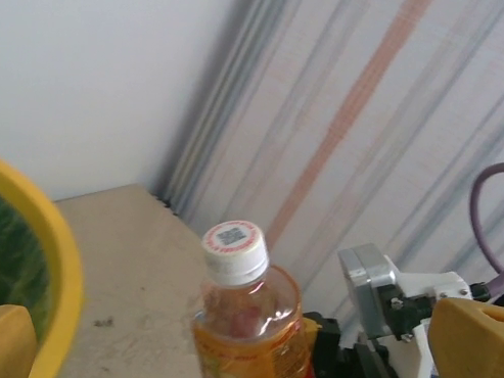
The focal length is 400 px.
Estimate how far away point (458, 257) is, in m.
0.668
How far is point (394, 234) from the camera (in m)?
0.720
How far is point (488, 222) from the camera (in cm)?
63.9
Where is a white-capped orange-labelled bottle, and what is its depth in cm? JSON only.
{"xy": [249, 334], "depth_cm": 18.6}
